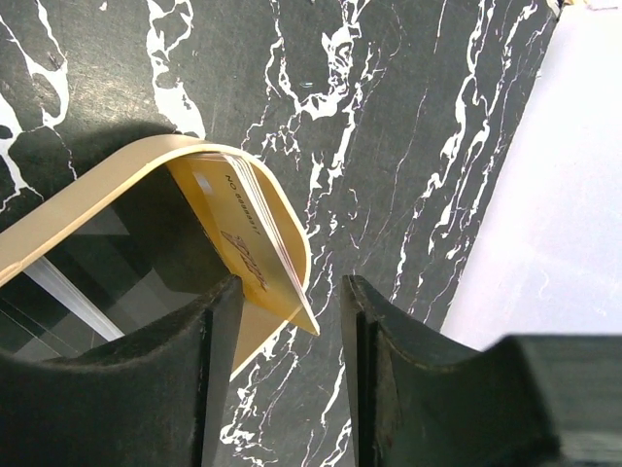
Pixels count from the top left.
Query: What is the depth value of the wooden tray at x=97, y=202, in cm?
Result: 11.8
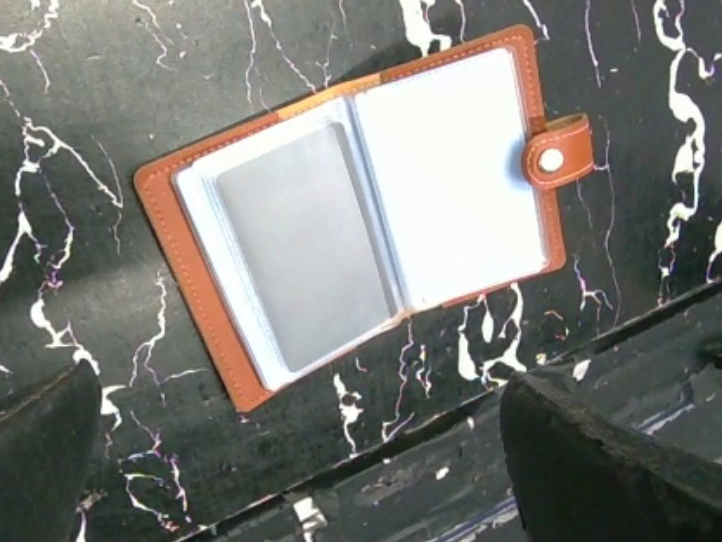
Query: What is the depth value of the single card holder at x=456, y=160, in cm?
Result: 26.5
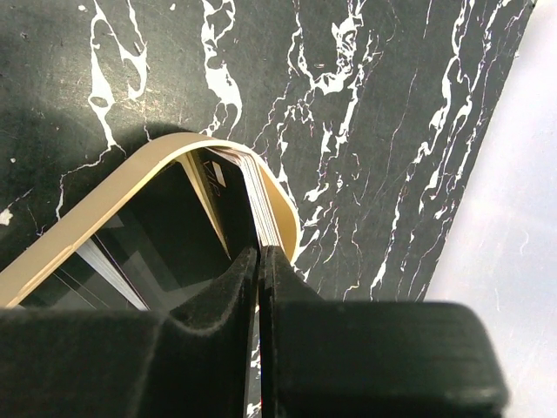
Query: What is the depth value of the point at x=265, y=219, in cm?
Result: 14.5
